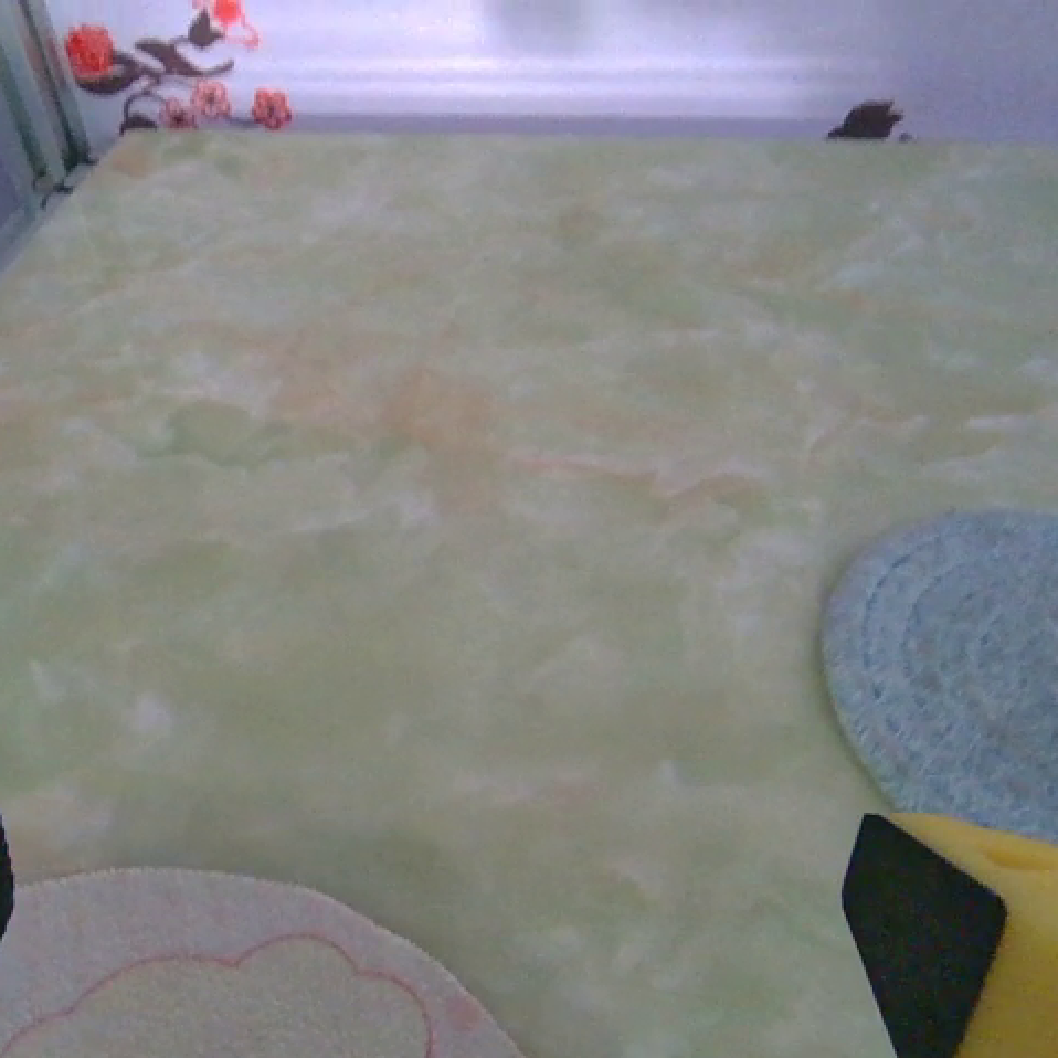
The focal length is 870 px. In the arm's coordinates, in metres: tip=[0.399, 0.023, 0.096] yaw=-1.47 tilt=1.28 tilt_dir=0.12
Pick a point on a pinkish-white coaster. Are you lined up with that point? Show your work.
Pinkish-white coaster: at (215, 984)
Where the gripper would land if lowered straight down: (444, 1015)
Offset right in the picture ≈ -0.042 m
Offset up in the picture ≈ 0.005 m
Picture right, in the arm's axes = (cos(yaw), sin(yaw)) = (cos(-1.47), sin(-1.47)) = (0.101, -0.995)
Picture up, in the arm's axes = (-sin(yaw), cos(yaw)) = (0.995, 0.101)
Move = offset right × picture right + offset up × picture up = -0.042 × (0.101, -0.995) + 0.005 × (0.995, 0.101) = (0.001, 0.042) m
Target = tip + move = (0.399, 0.023) + (0.001, 0.042) = (0.400, 0.065) m
Distance to move = √(0.001² + 0.042²) = 0.042 m
Lined up (within 0.02 m)? 0.042 ≥ 0.02, so no
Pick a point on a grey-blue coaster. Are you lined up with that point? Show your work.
Grey-blue coaster: at (988, 663)
Where the gripper would land if lowered straight down: (444, 1015)
Offset right in the picture ≈ 0.124 m
Offset up in the picture ≈ 0.071 m
Picture right, in the arm's axes = (cos(yaw), sin(yaw)) = (cos(-1.47), sin(-1.47)) = (0.101, -0.995)
Picture up, in the arm's axes = (-sin(yaw), cos(yaw)) = (0.995, 0.101)
Move = offset right × picture right + offset up × picture up = 0.124 × (0.101, -0.995) + 0.071 × (0.995, 0.101) = (0.083, -0.116) m
Target = tip + move = (0.399, 0.023) + (0.083, -0.116) = (0.482, -0.093) m
Distance to move = √(0.083² + (-0.116)²) = 0.143 m
Lined up (within 0.02 m)? 0.143 ≥ 0.02, so no
